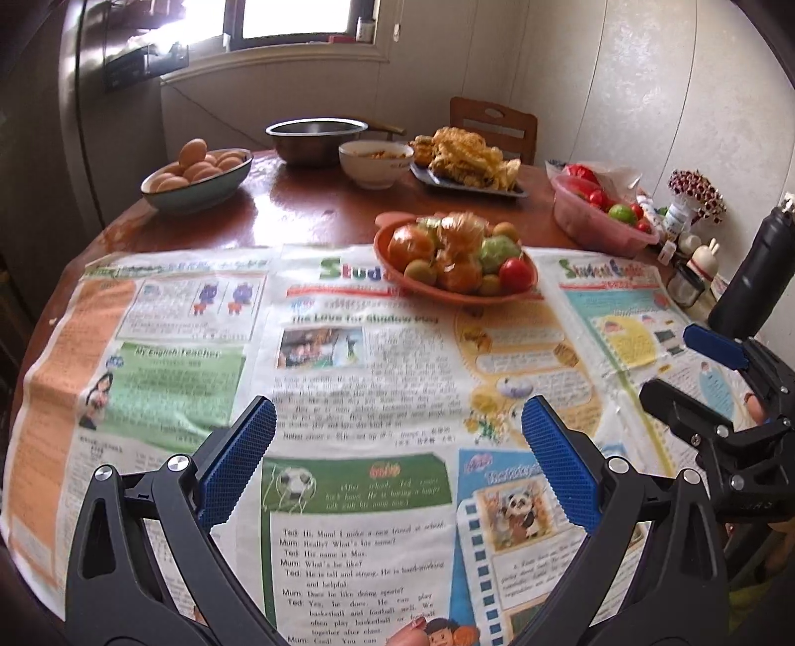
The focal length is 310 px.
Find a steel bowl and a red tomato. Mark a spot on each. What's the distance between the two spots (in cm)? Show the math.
Steel bowl: pixel (315, 139), depth ≈ 41.7 cm
Red tomato: pixel (515, 273), depth ≈ 24.4 cm
Difference in the image plane ≈ 33.7 cm
Depth difference = 41.7 − 24.4 = 17.3 cm
Total distance = √(difference in the image plane² + depth difference²) = √(33.7² + 17.3²) = 37.9 cm
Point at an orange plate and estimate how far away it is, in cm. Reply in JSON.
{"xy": [449, 297], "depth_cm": 23.2}
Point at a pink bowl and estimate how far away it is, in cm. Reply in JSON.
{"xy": [591, 229], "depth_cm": 36.0}
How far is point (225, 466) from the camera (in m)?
0.069
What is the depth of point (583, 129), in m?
0.830
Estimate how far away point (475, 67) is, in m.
0.998
